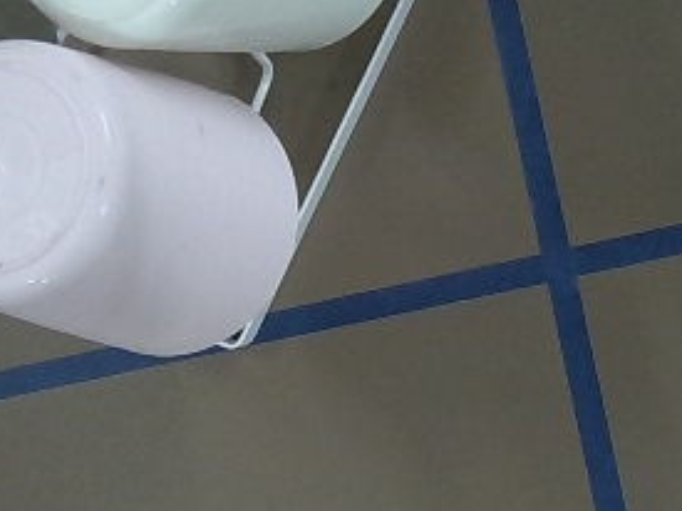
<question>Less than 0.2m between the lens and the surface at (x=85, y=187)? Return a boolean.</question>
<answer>false</answer>
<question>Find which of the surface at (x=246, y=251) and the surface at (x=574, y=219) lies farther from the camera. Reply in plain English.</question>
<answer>Probably the surface at (x=574, y=219).</answer>
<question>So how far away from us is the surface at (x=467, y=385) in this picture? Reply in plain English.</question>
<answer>Somewhere near 0.389m.</answer>
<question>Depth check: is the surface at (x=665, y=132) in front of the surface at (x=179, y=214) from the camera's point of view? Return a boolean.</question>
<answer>false</answer>
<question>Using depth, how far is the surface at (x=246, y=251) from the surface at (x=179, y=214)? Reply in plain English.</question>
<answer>Approximately 0.035m.</answer>
